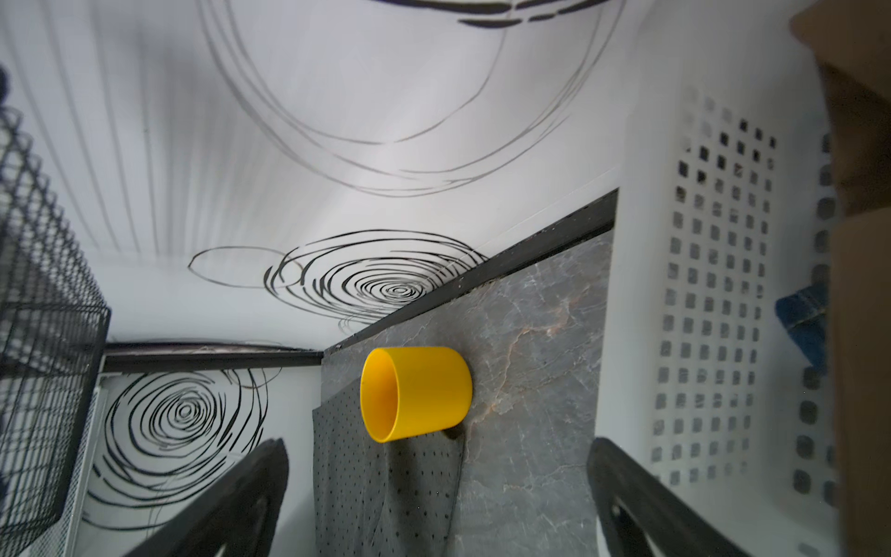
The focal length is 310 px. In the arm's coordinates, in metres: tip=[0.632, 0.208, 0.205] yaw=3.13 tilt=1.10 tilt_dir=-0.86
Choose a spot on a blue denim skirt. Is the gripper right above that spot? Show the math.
Blue denim skirt: at (803, 318)
Spot straight below the gripper: (666, 411)
Error right in the picture ≈ 0.071 m
Error up in the picture ≈ 0.048 m
Picture right, in the arm's axes = (cos(yaw), sin(yaw)) = (cos(3.13), sin(3.13)) = (-1.000, 0.012)
Picture up, in the arm's axes = (-sin(yaw), cos(yaw)) = (-0.012, -1.000)
Move = error right * picture right + error up * picture up = 0.071 * (-1.000, 0.012) + 0.048 * (-0.012, -1.000) = (-0.072, -0.047) m
New position = tip + move = (0.632, 0.208) + (-0.072, -0.047) = (0.560, 0.161) m
Length of the move = sqrt((-0.072)^2 + (-0.047)^2) = 0.086 m
Lined up (within 0.02 m)? 0.086 >= 0.02, so no
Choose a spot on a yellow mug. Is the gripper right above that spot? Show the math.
Yellow mug: at (414, 390)
Spot straight below the gripper: (666, 411)
Error right in the picture ≈ -0.173 m
Error up in the picture ≈ 0.006 m
Picture right, in the arm's axes = (cos(yaw), sin(yaw)) = (cos(3.13), sin(3.13)) = (-1.000, 0.012)
Picture up, in the arm's axes = (-sin(yaw), cos(yaw)) = (-0.012, -1.000)
Move = error right * picture right + error up * picture up = -0.173 * (-1.000, 0.012) + 0.006 * (-0.012, -1.000) = (0.173, -0.008) m
New position = tip + move = (0.632, 0.208) + (0.173, -0.008) = (0.805, 0.200) m
Length of the move = sqrt(0.173^2 + (-0.008)^2) = 0.173 m
Lined up (within 0.02 m)? 0.173 >= 0.02, so no
